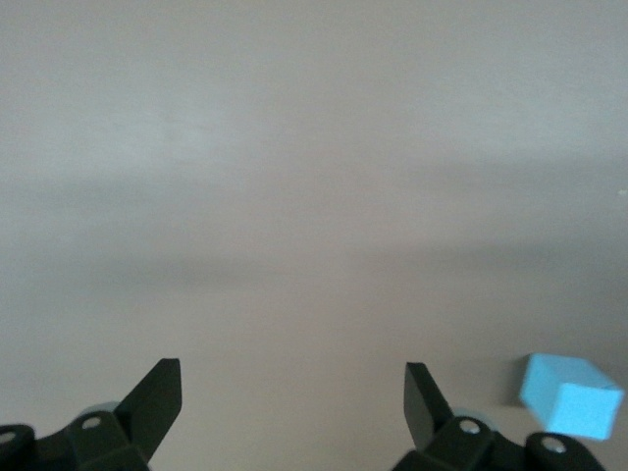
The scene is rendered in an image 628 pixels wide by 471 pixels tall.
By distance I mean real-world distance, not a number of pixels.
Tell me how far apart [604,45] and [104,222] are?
21.94 inches

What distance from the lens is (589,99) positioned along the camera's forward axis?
378 millimetres

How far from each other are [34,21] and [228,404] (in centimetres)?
48.3

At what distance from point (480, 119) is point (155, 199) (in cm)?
36.2

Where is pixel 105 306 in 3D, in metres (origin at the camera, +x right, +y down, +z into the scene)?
(-0.260, 0.082, 0.464)

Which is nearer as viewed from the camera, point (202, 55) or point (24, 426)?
point (24, 426)

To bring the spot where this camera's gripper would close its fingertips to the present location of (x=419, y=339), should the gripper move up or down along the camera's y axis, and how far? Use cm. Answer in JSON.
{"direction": "down", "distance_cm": 5.4}

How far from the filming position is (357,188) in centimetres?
41.2

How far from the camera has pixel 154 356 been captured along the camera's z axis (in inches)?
18.68

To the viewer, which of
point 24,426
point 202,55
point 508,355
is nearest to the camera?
point 24,426

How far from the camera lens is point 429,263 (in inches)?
16.73

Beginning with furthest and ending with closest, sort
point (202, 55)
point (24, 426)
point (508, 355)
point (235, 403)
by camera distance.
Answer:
point (235, 403) > point (508, 355) > point (202, 55) > point (24, 426)

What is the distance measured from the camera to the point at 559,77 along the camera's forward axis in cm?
37.5

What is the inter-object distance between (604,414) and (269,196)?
407mm

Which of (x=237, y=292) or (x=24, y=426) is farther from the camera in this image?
(x=237, y=292)

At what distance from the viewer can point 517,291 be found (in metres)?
0.43

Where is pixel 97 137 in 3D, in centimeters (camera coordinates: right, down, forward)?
(-24.3, -11.3, 41.8)

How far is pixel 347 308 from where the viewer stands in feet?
1.45

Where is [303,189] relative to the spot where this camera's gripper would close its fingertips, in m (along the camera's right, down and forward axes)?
(-0.004, -0.117, 0.252)

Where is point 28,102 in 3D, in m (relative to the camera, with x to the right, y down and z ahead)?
(-0.317, -0.151, 0.415)

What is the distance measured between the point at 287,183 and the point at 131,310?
9.77 inches

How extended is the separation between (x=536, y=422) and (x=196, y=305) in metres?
0.44

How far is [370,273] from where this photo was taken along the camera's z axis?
1.418 feet

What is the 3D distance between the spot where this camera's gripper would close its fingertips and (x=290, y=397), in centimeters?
33.9

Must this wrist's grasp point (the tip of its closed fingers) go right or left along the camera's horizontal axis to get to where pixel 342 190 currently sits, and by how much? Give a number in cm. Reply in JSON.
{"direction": "right", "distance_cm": 3.8}

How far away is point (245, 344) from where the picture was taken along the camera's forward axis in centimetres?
46.2

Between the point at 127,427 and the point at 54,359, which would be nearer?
the point at 127,427
